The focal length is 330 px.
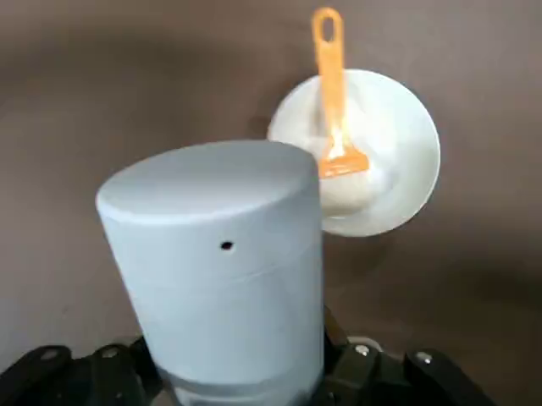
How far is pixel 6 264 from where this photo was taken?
10.09 inches

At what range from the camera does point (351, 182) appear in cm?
23.6

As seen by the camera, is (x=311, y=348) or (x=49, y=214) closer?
(x=311, y=348)

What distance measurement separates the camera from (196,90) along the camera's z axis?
0.913 feet

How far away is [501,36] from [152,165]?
1.110 feet

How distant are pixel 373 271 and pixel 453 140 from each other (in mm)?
131

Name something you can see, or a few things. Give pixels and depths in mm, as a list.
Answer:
- white oil pot (223, 262): 69 mm
- bowl (382, 158): 239 mm

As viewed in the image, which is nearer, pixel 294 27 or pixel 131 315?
pixel 131 315

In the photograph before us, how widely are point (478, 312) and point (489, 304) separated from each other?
0.011 metres

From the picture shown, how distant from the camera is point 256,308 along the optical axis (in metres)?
0.076

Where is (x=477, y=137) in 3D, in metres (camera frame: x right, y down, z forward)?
(0.174, -0.060, 0.277)

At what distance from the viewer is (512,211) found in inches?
10.58

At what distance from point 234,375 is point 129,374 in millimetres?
29

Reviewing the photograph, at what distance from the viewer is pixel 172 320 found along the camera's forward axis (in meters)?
0.078

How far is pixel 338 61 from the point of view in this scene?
22.3cm

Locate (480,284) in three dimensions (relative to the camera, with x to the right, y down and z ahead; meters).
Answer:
(0.166, 0.062, 0.260)

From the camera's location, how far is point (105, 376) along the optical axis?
89 millimetres

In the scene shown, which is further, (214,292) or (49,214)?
(49,214)
